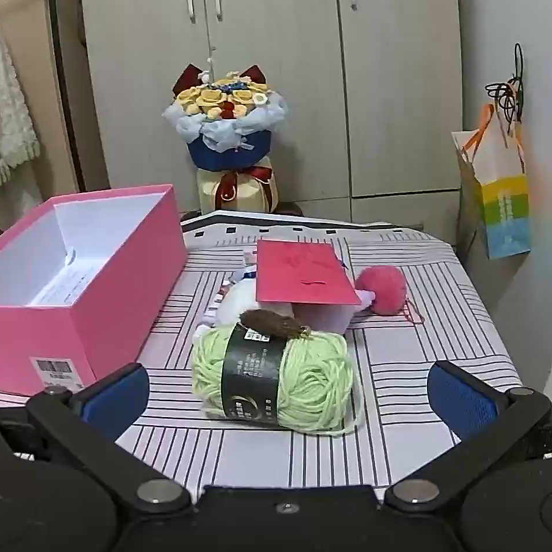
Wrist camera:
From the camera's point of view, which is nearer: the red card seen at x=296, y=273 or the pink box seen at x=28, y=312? the pink box
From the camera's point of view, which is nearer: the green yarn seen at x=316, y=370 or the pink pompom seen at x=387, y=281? the green yarn
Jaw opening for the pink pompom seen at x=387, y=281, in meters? roughly 0.047 meters
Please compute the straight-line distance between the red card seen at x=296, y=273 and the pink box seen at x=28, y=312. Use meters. roughly 0.248 meters
